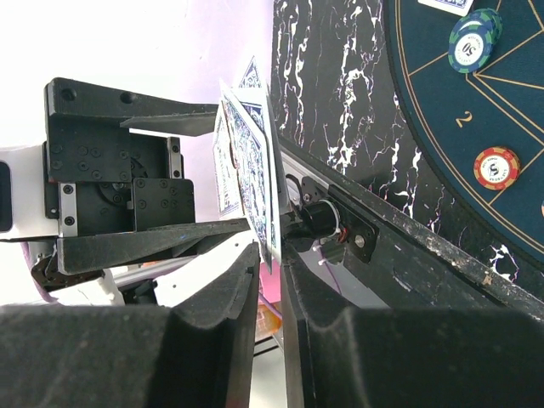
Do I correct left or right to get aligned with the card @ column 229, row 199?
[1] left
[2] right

1

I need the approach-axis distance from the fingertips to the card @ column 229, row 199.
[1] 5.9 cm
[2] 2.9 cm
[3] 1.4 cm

1

